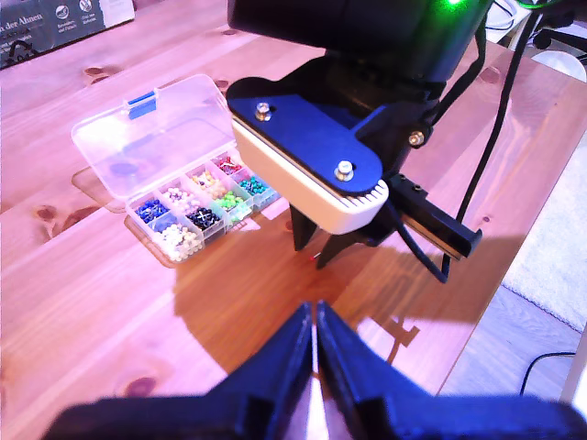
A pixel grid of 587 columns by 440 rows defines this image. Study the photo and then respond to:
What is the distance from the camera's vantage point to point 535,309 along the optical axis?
117.9 cm

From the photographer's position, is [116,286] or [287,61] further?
[287,61]

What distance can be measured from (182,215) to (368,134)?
0.590 feet

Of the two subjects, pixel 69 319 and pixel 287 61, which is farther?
pixel 287 61

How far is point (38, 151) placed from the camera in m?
0.35

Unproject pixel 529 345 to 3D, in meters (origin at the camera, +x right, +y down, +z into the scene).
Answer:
(0.609, 0.318, 1.106)

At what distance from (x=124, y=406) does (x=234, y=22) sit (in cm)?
15.6

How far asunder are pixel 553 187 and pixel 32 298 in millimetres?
441

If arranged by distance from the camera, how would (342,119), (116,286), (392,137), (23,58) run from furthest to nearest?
(23,58)
(116,286)
(392,137)
(342,119)

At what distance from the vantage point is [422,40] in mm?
176

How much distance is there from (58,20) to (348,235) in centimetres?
39.3

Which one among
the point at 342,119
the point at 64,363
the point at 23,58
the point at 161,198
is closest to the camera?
the point at 342,119

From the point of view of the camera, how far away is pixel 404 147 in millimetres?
214

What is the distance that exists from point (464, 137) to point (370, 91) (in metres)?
0.28

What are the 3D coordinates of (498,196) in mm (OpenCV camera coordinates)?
(180, -26, 379)

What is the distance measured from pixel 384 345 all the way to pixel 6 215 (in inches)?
11.41

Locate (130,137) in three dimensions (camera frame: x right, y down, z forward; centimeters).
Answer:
(-14.8, -7.6, 36.3)

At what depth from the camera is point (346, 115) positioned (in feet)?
0.59

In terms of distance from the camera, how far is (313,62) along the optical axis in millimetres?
189

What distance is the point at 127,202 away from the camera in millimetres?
313

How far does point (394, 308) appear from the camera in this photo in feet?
0.97

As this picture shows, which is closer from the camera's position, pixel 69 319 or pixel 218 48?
pixel 69 319

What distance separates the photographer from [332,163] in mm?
152
